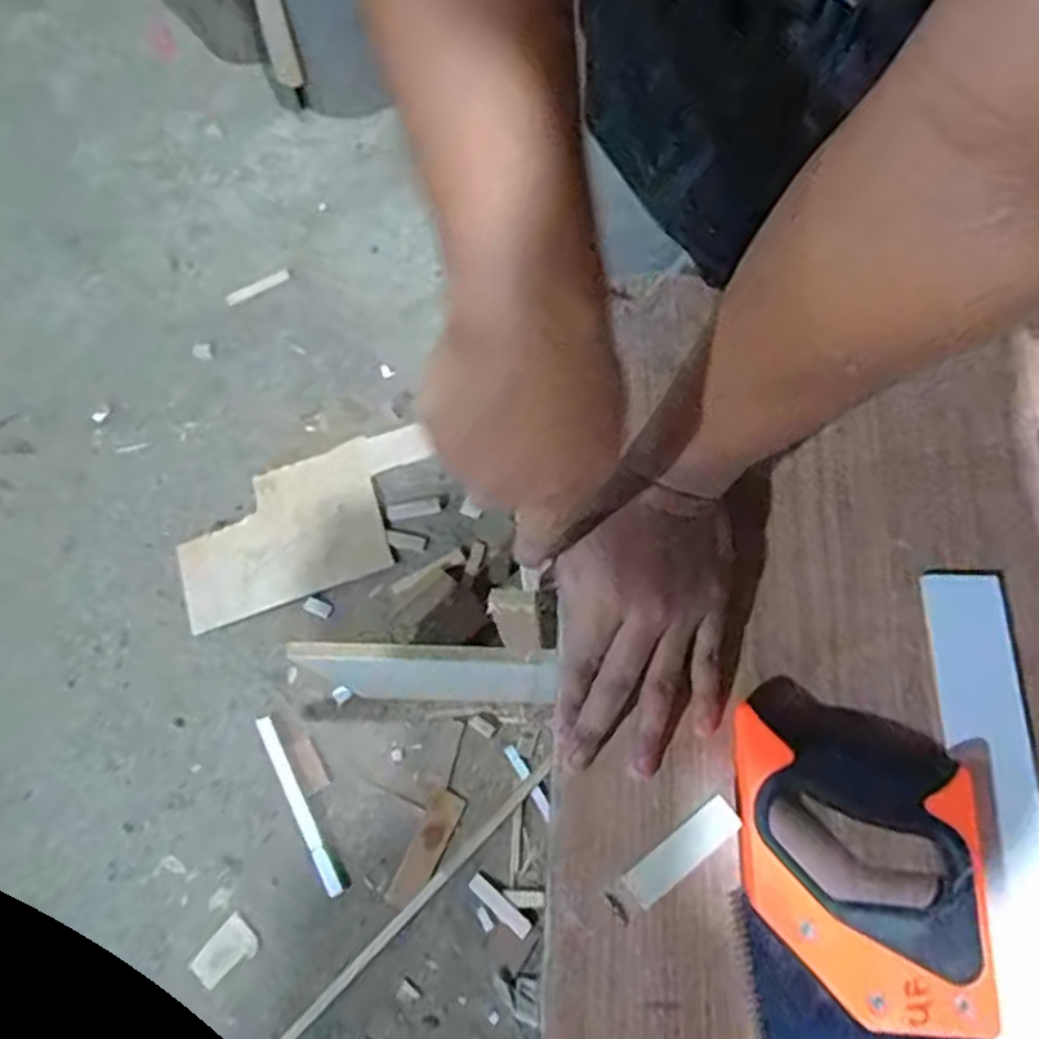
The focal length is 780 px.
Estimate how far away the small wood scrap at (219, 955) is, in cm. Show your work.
Edge pixels: (193, 974), (251, 927)
Real size ≈ 10.4 cm
Apparent size = √((251 − 193)² + (974 − 927)²) = 75 px
Distance = focal length × real size / apparent size = 780 × 10.4 / 75 = 108.2 cm
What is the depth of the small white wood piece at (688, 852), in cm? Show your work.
Edge pixels: (631, 896), (733, 809)
Real size ≈ 6.9 cm
Apparent size = √((733 − 631)² + (896 − 809)²) = 134 px
Distance = focal length × real size / apparent size = 780 × 6.9 / 134 = 40.2 cm
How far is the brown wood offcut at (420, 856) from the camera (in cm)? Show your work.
Edge pixels: (454, 792), (397, 909)
Real size ≈ 18.5 cm
Apparent size = √((454 − 397)² + (909 − 792)²) = 130 px
Distance = focal length × real size / apparent size = 780 × 18.5 / 130 = 111.0 cm
